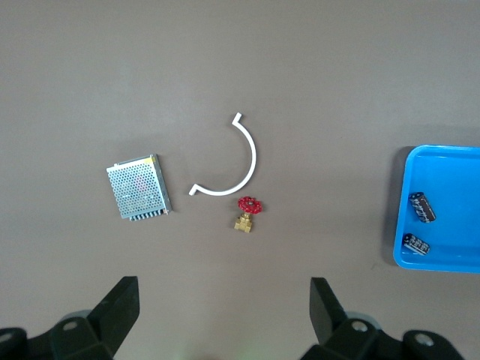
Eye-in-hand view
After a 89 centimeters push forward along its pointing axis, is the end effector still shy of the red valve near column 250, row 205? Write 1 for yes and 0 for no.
0
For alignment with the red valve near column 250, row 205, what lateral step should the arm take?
1.1 inches right
